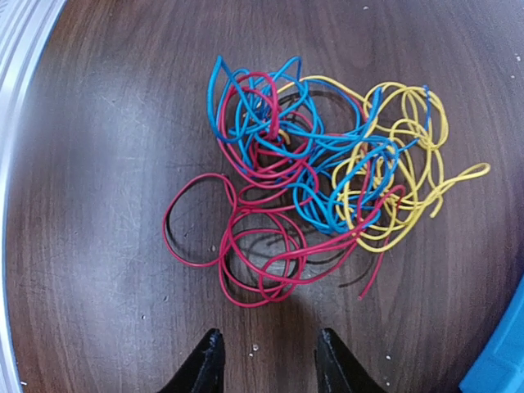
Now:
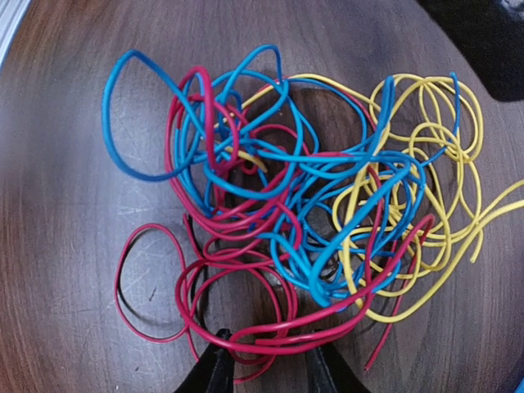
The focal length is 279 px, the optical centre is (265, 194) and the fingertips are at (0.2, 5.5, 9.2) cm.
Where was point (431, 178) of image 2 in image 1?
[406, 160]
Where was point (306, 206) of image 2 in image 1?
[314, 170]
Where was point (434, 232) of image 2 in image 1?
[406, 198]
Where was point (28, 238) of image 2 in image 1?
[76, 186]
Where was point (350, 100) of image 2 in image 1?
[348, 98]
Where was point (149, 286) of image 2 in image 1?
[187, 223]
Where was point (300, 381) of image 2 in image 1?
[303, 312]
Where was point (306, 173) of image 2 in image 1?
[318, 147]
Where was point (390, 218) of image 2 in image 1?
[374, 184]
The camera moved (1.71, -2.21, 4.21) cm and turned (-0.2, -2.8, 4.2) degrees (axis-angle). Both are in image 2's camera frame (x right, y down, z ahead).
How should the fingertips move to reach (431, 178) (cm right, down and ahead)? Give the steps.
In image 1: (406, 160)
Lens distortion: too large to triangulate
Depth ≈ 12.9 cm
Right of the camera ≈ 8.8 cm
Down from the camera ≈ -0.9 cm
Offset = (right, down, depth) - fingertips = (8.8, -0.9, 12.9) - (0.2, 5.5, 9.2) = (8.6, -6.4, 3.7) cm
Between the fingers? no
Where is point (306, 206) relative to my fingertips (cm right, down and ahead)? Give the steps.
In image 1: (314, 170)
Lens distortion: small
Without the rotation = (314, 170) rotated by (0.2, 2.8, -4.2) degrees = (326, 165)
Disparity in y = 165 - 206 = -41 px
Pixels from centre = 165 - 194 = -29 px
Depth = (focal length × move down - pixels from centre × move ahead) / disparity = (279 × (-2.21) - (-29) × 4.21) / (-41) = (-616.59 - (-122.09)) / (-41) = -494.5 / (-41) = 12.1 cm
Right of the camera = (x - centre x) × depth / focal length = (306 - 265) × 12.1 / 279 = 1.8 cm
Down from the camera = (y - centre y) × depth / focal length = (206 - 194) × 12.1 / 279 = 0.5 cm
Offset = (right, down, depth) - fingertips = (1.8, 0.5, 12.1) - (0.2, 5.5, 9.2) = (1.6, -5.0, 2.9) cm
Between the fingers? no
